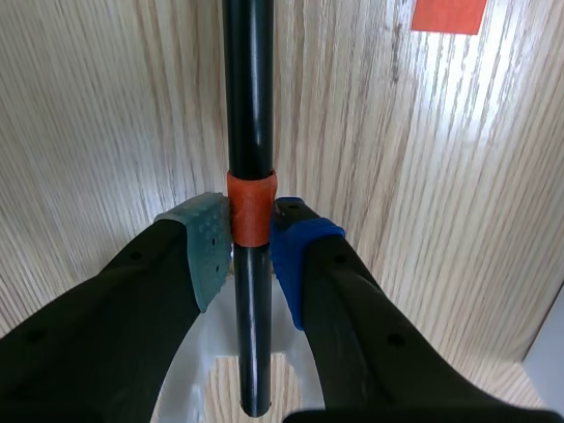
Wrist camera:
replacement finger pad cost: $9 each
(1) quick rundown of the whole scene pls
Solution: Two dark gripper fingers, one with a teal pad and one with a blue pad, are positioned on either side of a black rod with an orange-red band. Something white is visible beneath the rod, over a light wood-grain surface. There's a flat red-orange patch near the top right and a pale object at the lower right edge.
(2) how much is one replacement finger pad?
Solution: $9 each
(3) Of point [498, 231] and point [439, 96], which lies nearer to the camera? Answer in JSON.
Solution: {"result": "point [439, 96]"}
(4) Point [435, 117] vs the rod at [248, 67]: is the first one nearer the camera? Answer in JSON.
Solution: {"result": false}
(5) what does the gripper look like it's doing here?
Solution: It seems to be grasping or handling a black rod at its coloured band.
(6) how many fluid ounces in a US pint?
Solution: There are 16 US fluid ounces in a US pint.
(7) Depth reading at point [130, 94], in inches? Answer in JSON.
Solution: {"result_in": 4.6}
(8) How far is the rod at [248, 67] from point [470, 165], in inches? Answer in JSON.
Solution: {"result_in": 3.5}
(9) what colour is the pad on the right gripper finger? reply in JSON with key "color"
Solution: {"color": "blue"}
